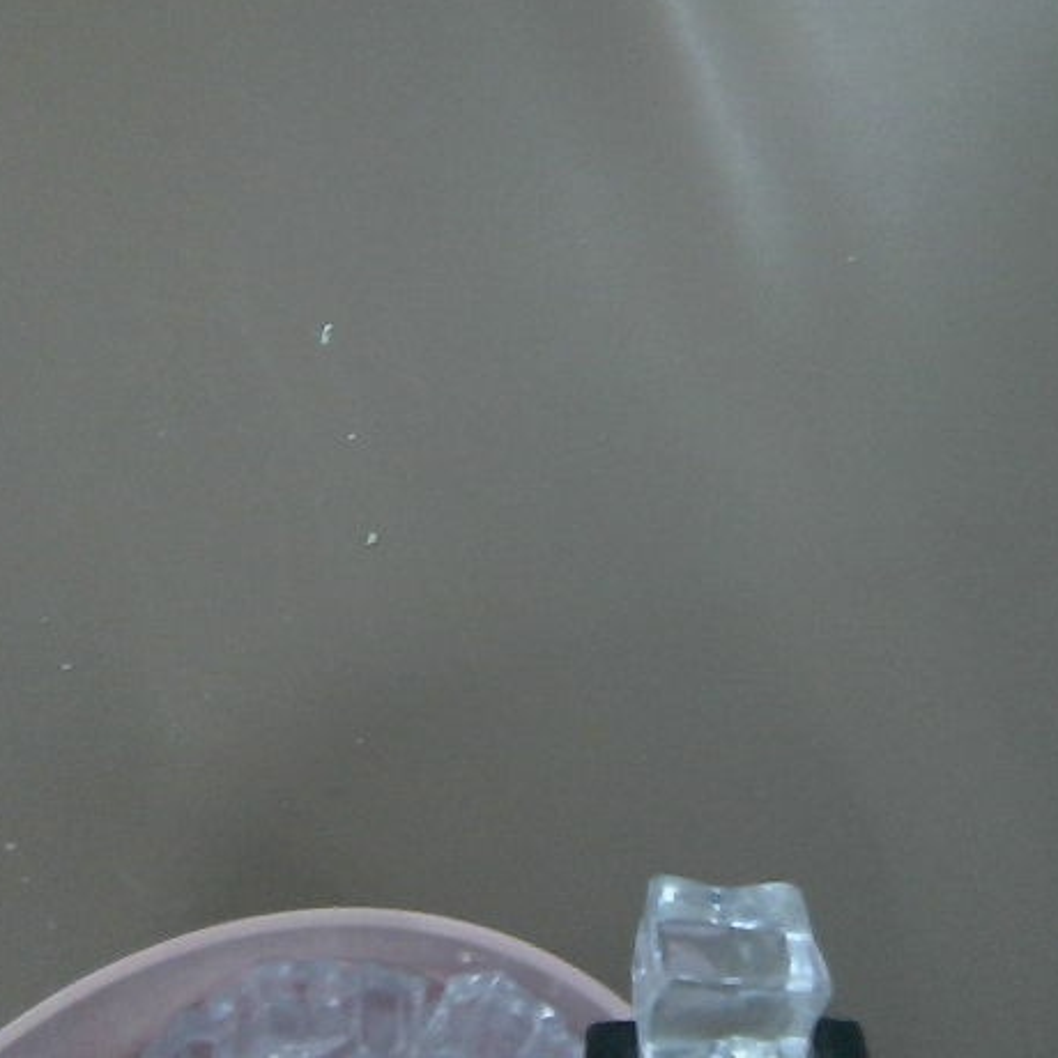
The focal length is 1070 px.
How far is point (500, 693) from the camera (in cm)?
33.1
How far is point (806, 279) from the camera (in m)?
0.40
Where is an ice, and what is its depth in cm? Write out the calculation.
Position in the image: (730, 978)
Edge pixels: (633, 967), (824, 967)
Span in the image = 824 - 633 = 191 px
True span ≈ 2.8 cm
Depth = focal length · true span / span in the image = 1070 · 2.8 / 191 = 15.7 cm
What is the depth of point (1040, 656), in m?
0.37
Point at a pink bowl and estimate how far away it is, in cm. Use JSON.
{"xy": [111, 1010], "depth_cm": 21.8}
